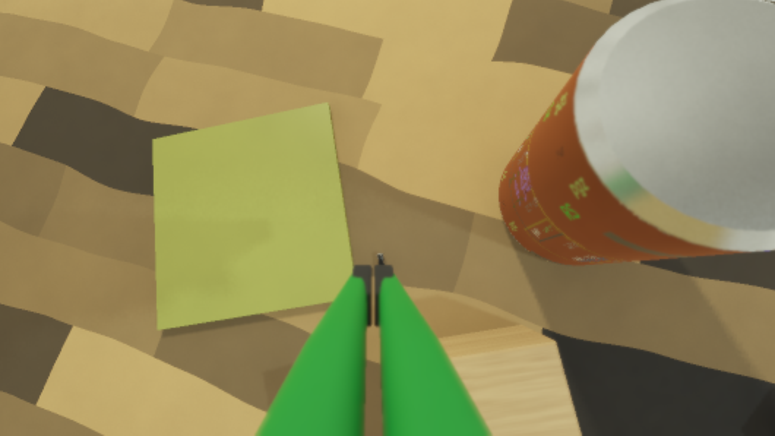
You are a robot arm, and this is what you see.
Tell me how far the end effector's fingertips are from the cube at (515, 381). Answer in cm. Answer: 7.0 centimetres
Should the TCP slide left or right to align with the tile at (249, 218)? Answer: left
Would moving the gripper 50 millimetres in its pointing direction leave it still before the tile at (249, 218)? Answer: yes
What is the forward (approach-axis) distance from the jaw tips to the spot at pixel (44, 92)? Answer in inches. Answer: 6.2 inches
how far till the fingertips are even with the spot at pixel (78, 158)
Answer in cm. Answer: 13.7 centimetres
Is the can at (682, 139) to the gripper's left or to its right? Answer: right
